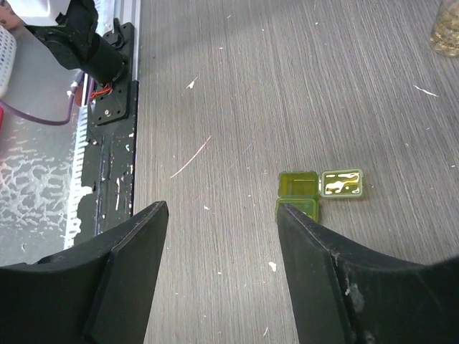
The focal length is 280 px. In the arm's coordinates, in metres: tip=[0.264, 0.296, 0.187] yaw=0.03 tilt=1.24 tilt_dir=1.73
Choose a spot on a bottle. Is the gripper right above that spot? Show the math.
Bottle: at (445, 30)
Where the gripper would land: (280, 243)
Gap right in the image ~ 0.179 m
Gap up in the image ~ 0.189 m
Image right, in the arm's axes = (cos(yaw), sin(yaw)) = (cos(0.03), sin(0.03)) = (1.000, 0.030)
Image up, in the arm's axes = (-sin(yaw), cos(yaw)) = (-0.030, 1.000)
Move = gap right * image right + gap up * image up = 0.179 * (1.000, 0.030) + 0.189 * (-0.030, 1.000) = (0.173, 0.194) m
New position = tip + move = (0.264, 0.296) + (0.173, 0.194) = (0.437, 0.490) m
Distance to move = sqrt(0.173**2 + 0.194**2) = 0.260 m
Lined up (within 0.02 m)? 0.260 >= 0.02, so no
